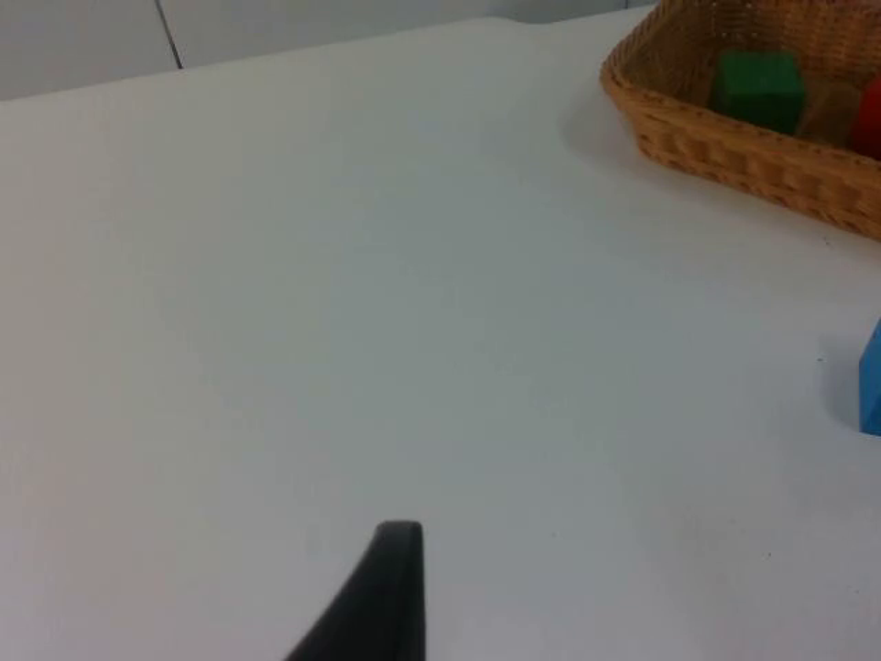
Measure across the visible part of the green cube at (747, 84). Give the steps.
Real size ≈ 5.7 cm
Edge pixels: (716, 78), (805, 97)
Size in pixels = √((805 − 716)² + (97 − 78)²) = 91 px
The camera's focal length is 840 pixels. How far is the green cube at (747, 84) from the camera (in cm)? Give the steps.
Depth = focal length × real size / size in pixels = 840 × 5.7 / 91 = 52.6 cm
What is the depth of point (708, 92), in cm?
63.6
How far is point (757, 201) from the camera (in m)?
0.573
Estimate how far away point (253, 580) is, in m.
0.422
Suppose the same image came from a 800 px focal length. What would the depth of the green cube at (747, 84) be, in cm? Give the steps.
Depth = focal length × real size / size in pixels = 800 × 5.7 / 91 = 50.1 cm
